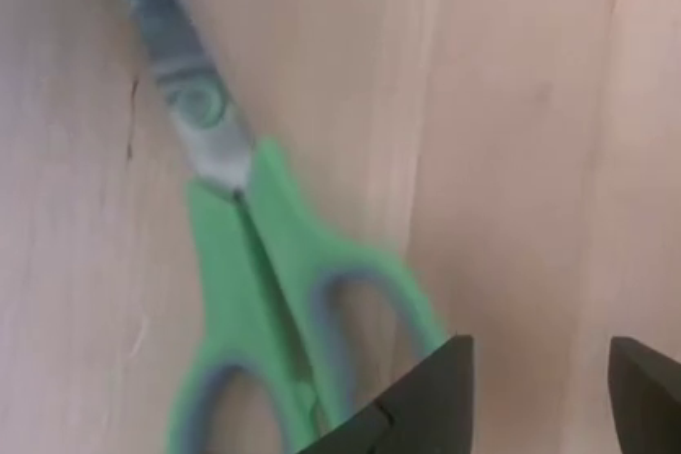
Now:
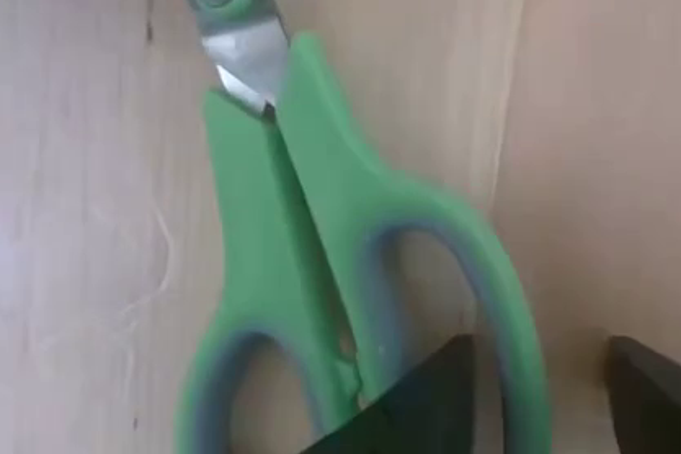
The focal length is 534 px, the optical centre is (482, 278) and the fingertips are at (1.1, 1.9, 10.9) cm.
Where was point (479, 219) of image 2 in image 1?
[401, 266]
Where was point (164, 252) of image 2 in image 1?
[136, 326]
